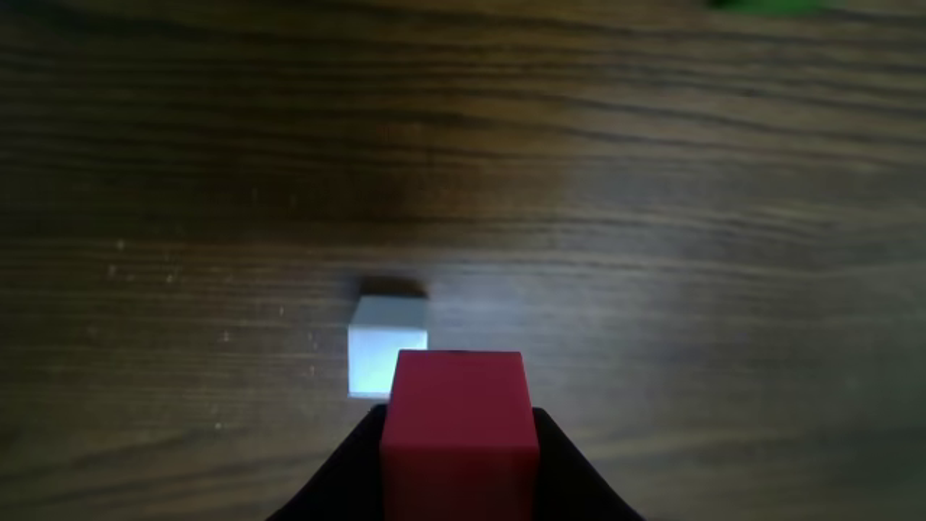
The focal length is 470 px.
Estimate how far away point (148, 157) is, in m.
0.157
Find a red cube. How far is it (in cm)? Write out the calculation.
Position in the image: (457, 446)
Edge pixels: (382, 435), (536, 435)
Size in pixels = 536 - 382 = 154 px
Physical size ≈ 2.6 cm
Depth = focal length * physical size / size in pixels = 470 * 2.6 / 154 = 7.9 cm
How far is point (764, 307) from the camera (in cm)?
18.0
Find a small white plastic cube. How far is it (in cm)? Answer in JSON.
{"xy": [387, 330], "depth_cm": 14.8}
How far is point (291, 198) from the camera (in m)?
0.163
